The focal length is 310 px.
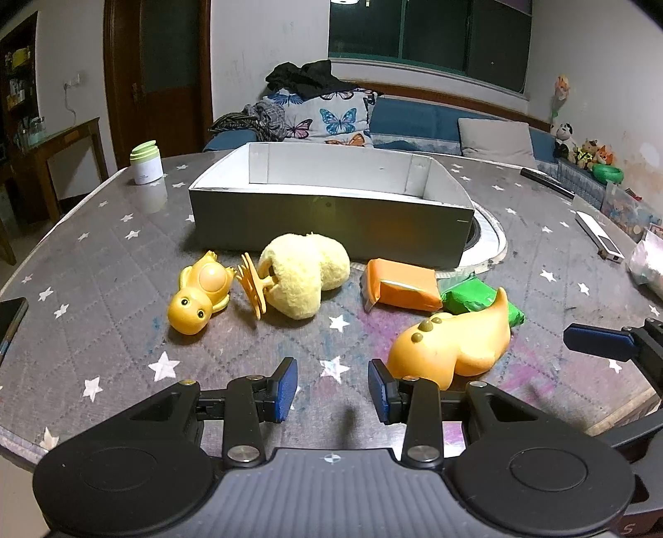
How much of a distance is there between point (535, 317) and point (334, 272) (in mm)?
203

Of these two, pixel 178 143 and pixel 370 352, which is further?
pixel 178 143

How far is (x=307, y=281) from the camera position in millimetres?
225

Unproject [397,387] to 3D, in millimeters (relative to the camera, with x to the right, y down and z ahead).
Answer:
(23, 35, 106)

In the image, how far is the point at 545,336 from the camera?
236 mm

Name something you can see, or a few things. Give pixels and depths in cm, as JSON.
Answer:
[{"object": "box", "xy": [332, 219], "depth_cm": 27.8}, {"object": "table", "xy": [124, 265], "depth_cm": 29.2}, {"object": "plush duck", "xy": [305, 275], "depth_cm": 22.4}, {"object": "counter", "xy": [104, 265], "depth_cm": 29.2}]

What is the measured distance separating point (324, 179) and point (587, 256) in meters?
0.436

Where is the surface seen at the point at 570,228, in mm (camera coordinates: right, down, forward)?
(436, -116, 436)

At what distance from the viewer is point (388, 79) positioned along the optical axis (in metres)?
2.071

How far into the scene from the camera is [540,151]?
6.145 feet

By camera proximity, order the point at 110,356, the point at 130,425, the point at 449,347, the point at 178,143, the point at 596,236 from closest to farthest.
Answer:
the point at 130,425 < the point at 449,347 < the point at 110,356 < the point at 596,236 < the point at 178,143

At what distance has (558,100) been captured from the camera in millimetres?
1797

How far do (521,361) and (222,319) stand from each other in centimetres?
24.9

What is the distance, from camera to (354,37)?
1970mm

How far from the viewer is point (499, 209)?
451 millimetres

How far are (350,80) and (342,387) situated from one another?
100.31 inches

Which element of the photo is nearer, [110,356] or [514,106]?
[110,356]

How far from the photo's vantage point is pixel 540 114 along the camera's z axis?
2.096 metres
